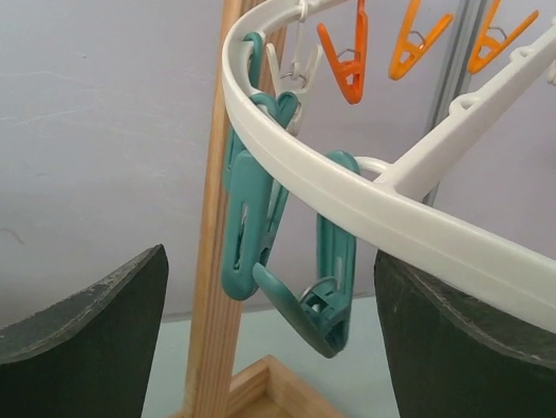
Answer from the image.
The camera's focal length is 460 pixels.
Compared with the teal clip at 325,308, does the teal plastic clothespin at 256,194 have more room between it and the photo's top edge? no
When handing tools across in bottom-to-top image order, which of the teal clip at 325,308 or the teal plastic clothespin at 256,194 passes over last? the teal plastic clothespin
